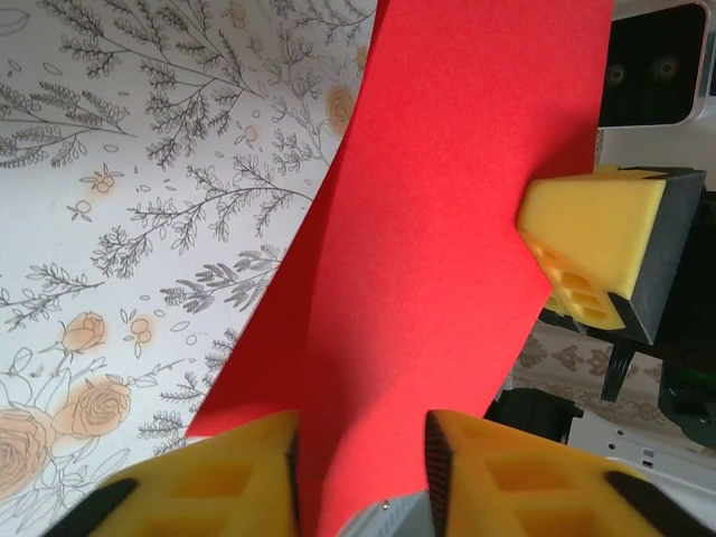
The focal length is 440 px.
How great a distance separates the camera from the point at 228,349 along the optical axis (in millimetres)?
269

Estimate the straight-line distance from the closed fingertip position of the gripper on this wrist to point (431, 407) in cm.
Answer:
2.7

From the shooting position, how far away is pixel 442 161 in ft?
0.324

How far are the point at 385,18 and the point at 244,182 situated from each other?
20.2 centimetres

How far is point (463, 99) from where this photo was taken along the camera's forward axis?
0.098 metres

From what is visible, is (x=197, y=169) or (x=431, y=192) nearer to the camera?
(x=431, y=192)

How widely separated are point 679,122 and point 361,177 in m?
0.147

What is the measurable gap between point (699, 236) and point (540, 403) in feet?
1.120

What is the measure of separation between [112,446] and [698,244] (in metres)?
0.269

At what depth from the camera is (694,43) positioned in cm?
15.5

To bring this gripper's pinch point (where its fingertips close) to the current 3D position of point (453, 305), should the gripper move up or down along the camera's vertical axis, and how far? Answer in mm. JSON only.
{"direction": "up", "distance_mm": 25}

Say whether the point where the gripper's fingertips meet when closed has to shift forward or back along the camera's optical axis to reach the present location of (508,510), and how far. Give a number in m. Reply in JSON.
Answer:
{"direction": "back", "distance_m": 0.039}

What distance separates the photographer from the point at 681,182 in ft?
0.418

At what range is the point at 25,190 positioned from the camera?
0.178 m

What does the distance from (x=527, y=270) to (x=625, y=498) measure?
0.084 metres

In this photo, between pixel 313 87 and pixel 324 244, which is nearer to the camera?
pixel 324 244

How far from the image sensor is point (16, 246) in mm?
177

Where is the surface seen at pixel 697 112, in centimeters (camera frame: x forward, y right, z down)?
(15.8, 12.3, -5.8)

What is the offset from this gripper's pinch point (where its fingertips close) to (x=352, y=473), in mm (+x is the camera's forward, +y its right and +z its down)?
(3, -4, 11)

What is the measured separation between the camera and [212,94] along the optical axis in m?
0.246

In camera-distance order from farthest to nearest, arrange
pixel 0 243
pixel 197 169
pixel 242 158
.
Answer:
1. pixel 242 158
2. pixel 197 169
3. pixel 0 243

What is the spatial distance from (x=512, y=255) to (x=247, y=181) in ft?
0.631

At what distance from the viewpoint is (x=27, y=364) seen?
0.601 feet

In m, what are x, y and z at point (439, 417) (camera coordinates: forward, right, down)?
(0.083, 0.015, 0.028)

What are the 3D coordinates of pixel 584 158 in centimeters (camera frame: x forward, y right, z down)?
(13.8, 7.1, -3.5)

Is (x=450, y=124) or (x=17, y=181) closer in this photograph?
(x=450, y=124)

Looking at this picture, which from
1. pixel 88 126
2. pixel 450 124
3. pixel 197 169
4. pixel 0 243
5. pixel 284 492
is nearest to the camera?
pixel 284 492
